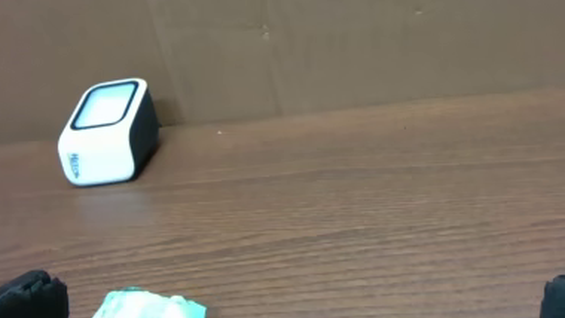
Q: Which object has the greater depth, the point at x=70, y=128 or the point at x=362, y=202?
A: the point at x=70, y=128
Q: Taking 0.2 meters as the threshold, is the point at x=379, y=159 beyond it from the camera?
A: yes
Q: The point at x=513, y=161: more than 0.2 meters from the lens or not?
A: yes
